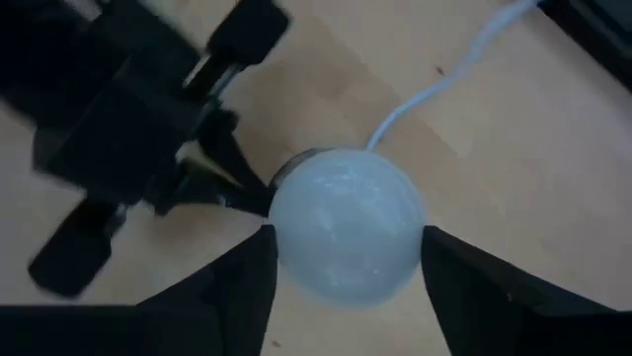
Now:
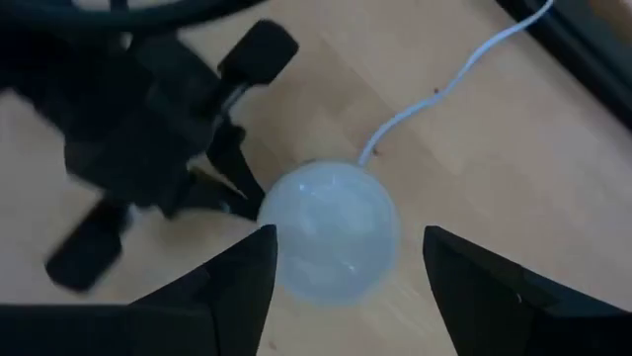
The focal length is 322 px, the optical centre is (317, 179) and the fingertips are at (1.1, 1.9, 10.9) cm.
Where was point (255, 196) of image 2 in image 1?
[254, 188]
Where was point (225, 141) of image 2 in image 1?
[216, 128]
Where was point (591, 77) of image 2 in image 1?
[609, 52]
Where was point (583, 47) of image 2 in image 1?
[600, 20]
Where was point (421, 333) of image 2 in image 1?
[432, 335]
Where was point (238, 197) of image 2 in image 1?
[234, 188]
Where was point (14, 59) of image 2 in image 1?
out of view
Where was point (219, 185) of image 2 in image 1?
[214, 177]
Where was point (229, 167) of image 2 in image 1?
[220, 160]
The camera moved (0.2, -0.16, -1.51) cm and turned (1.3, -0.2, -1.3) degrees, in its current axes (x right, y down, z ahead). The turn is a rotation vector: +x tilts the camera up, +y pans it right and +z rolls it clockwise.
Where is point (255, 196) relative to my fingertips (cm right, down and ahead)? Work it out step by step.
In image 1: (254, 188)
Lens distortion: small
Corrected for the turn = (254, 188) rotated by (-1.3, 0.2, 1.3) degrees = (255, 194)
Shift in y = 194 − 196 = -2 px, too small to triangulate
Depth by eye ≈ 21.6 cm
Right of the camera = (x − centre x) × depth / focal length = (255 − 317) × 21.6 / 322 = -4.2 cm
Down from the camera = (y − centre y) × depth / focal length = (196 − 179) × 21.6 / 322 = 1.1 cm
From the fingertips = (right, down, depth) − fingertips = (-4.2, 1.1, 21.6) − (1.1, 1.9, 10.9) = (-5.3, -0.8, 10.7) cm
Between the fingers? no
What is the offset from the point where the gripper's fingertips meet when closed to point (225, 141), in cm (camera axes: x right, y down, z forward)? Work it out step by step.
In image 1: (216, 128)
Lens distortion: small
Corrected for the turn = (216, 128) rotated by (-1.3, 0.2, 1.3) degrees = (219, 133)
Shift in y = 133 − 141 = -8 px, too small to triangulate
Depth by eye ≈ 19.3 cm
Right of the camera = (x − centre x) × depth / focal length = (225 − 317) × 19.3 / 322 = -5.5 cm
Down from the camera = (y − centre y) × depth / focal length = (141 − 179) × 19.3 / 322 = -2.3 cm
From the fingertips = (right, down, depth) − fingertips = (-5.5, -2.3, 19.3) − (1.1, 1.9, 10.9) = (-6.6, -4.2, 8.4) cm
Between the fingers? no
